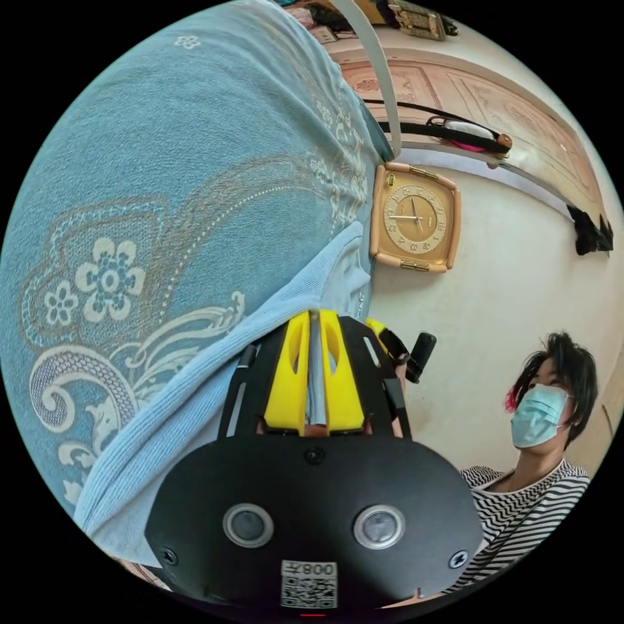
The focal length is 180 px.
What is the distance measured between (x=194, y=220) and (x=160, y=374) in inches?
5.17

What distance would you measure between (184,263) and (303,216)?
21.0 cm

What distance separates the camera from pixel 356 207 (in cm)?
52.4

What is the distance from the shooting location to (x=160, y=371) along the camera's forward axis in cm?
11.4

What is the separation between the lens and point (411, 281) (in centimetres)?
102.1

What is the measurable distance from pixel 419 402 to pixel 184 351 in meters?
1.622

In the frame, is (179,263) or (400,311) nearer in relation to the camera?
(179,263)

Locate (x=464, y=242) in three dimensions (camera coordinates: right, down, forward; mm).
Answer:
(887, -432, 801)

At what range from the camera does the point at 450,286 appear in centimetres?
92.1

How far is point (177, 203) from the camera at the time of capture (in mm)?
98

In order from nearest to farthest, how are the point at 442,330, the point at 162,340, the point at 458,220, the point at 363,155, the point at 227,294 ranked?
the point at 162,340
the point at 227,294
the point at 363,155
the point at 458,220
the point at 442,330

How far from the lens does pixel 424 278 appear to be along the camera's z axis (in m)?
0.982

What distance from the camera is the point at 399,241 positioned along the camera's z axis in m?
0.838

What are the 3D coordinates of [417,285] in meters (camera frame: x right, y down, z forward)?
(0.639, -0.183, 1.012)

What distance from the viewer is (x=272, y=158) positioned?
0.171 meters

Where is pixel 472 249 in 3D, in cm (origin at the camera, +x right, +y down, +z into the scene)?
(93.9, -39.2, 79.1)

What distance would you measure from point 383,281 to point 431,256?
0.343 meters

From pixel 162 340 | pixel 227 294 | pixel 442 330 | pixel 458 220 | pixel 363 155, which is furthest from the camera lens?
pixel 442 330

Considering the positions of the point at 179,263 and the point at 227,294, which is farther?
the point at 227,294

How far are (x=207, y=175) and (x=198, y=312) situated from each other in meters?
0.123

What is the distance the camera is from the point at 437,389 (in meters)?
1.141

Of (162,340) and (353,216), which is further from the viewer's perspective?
(353,216)

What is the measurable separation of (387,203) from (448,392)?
1.378 meters
